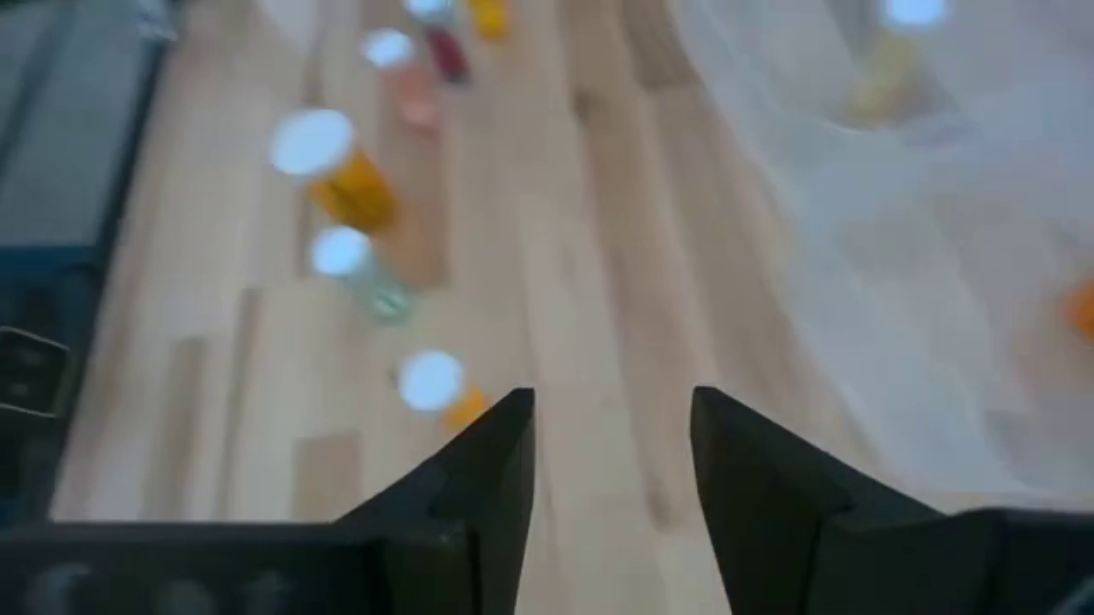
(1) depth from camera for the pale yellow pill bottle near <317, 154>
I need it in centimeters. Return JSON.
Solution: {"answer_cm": 29.2}
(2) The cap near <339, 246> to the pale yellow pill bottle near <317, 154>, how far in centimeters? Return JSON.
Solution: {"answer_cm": 6.1}
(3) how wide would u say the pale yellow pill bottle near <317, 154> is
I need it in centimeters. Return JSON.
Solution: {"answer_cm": 3.8}
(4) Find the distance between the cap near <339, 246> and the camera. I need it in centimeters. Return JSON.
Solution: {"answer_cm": 26.8}
